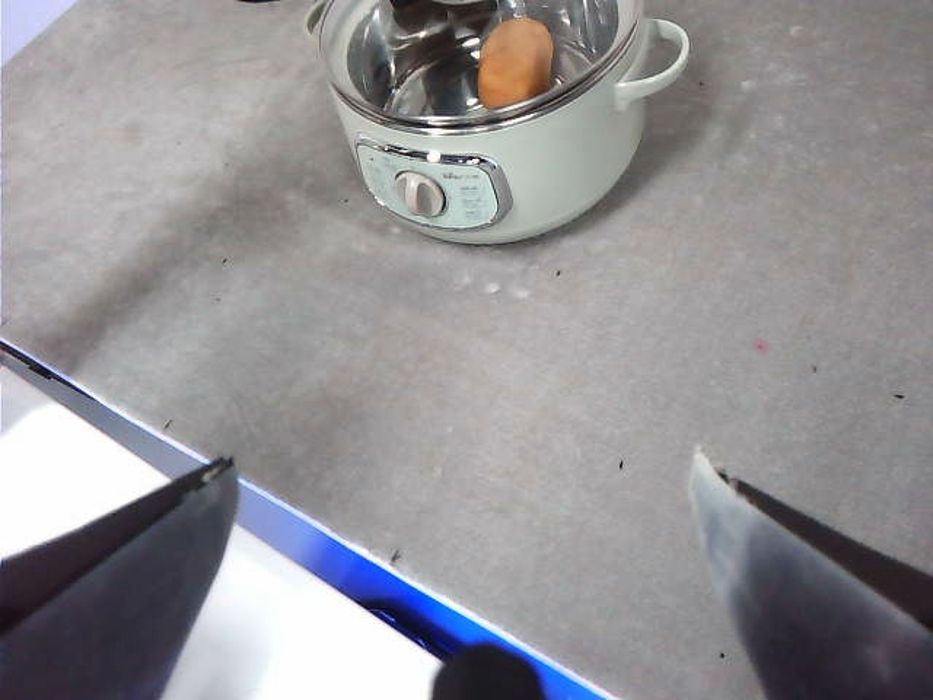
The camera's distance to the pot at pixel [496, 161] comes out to 44.5 cm.
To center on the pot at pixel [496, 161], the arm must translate right.
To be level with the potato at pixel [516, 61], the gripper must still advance 43.8 cm.
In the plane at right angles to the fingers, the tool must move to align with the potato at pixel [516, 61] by 3.1 cm right and 9.4 cm up.
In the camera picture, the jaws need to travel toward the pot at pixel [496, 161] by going up.
